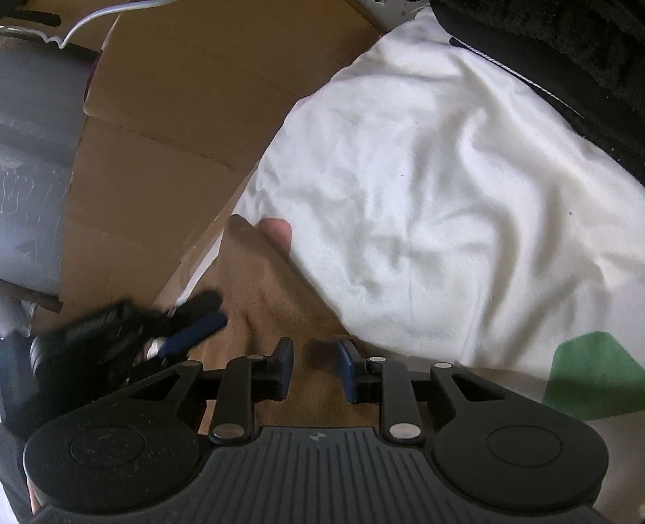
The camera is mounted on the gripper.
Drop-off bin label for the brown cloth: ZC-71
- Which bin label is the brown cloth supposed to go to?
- The brown cloth should go to the bin labelled ZC-71.
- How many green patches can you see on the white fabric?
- There is one green patch on the white fabric.
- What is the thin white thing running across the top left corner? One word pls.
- Cable
- Distance from camera: which is greater, the point at (556,346) or the point at (133,93)? Reply in plain English.
- Out of the point at (556,346) and the point at (133,93), the one further from the camera is the point at (133,93).
- How far does the white sheet near (444,181) lie from the point of view of this shot? Round it. Reply in plain English.
- From where the picture was taken, the white sheet near (444,181) is about 0.14m away.
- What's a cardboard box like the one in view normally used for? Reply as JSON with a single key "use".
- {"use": "packing, storing or shipping items"}
- Using depth, how far is the point at (133,93) from the white sheet near (444,181)? Round it. Reply in plain English.
- The white sheet near (444,181) lies at a distance from the point at (133,93) of about 0.29m.
